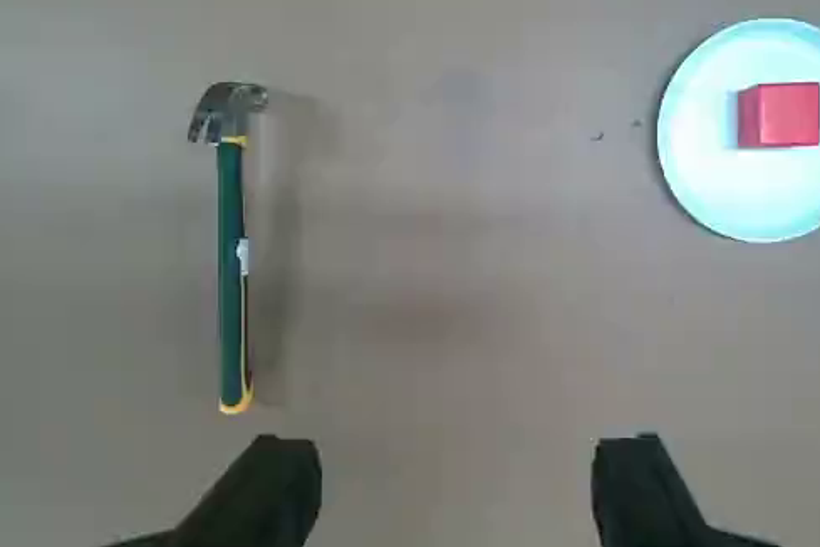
Depth to the light-blue plate, please. Measure in meters. Answer in a sentence.
=> The camera sees the light-blue plate at a depth of 0.555 m.
What distance is the red wooden cube from the camera at? Measure in meters. Answer in a sentence.
=> Relative to the camera, the red wooden cube sits at a depth of 0.503 m.
Would a 0.1 m slot accommodate the red wooden cube widthwise? Reply YES or NO.
=> YES.
